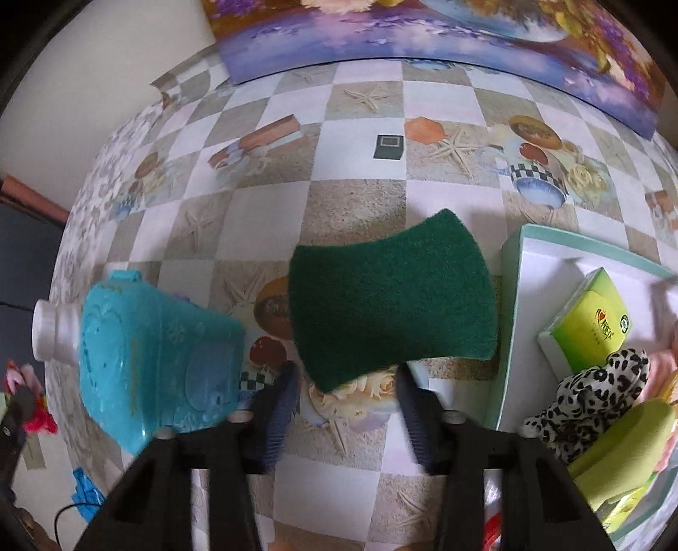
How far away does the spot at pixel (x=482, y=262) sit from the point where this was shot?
0.110 meters
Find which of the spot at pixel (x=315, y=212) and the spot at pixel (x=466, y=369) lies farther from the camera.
The spot at pixel (x=315, y=212)
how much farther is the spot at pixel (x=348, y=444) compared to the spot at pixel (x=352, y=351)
0.020 meters
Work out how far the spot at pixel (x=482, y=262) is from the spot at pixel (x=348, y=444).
0.124 meters
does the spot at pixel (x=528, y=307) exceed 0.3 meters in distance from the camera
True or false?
False
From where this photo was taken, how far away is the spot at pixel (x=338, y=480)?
0.133 meters
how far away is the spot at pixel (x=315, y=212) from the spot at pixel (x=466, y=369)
0.135 meters
